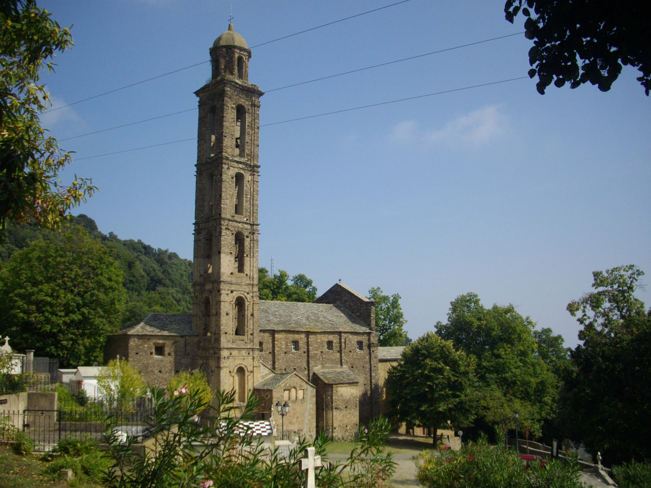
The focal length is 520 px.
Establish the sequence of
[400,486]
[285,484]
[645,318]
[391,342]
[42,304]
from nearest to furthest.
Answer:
1. [285,484]
2. [400,486]
3. [645,318]
4. [42,304]
5. [391,342]

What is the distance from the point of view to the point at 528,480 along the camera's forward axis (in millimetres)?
12930

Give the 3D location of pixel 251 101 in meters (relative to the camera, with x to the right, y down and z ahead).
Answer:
(-5.10, -9.76, 35.59)

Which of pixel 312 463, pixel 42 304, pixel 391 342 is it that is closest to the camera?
pixel 312 463

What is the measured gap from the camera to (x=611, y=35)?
6473mm

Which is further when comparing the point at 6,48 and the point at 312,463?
the point at 6,48

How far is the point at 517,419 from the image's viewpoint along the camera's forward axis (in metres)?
30.5

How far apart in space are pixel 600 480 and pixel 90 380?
25457 millimetres

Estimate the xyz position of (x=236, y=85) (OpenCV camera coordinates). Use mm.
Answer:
(-5939, -10583, 34531)

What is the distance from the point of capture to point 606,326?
93.8 feet

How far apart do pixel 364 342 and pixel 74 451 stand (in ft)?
97.0

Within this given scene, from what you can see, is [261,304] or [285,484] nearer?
[285,484]

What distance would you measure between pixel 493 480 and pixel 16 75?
14789 mm

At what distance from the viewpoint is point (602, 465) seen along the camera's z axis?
25.0 meters

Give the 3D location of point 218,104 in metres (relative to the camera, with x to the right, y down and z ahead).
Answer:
(-7.06, -9.25, 34.38)

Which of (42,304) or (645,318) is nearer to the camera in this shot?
(645,318)

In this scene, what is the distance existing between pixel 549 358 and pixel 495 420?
22221 millimetres

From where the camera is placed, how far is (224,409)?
574cm

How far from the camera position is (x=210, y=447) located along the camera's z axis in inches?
262

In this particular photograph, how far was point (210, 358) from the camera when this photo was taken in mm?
31875

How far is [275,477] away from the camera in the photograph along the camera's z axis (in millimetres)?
5992

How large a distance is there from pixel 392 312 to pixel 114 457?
171ft

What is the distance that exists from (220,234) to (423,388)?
1771 centimetres
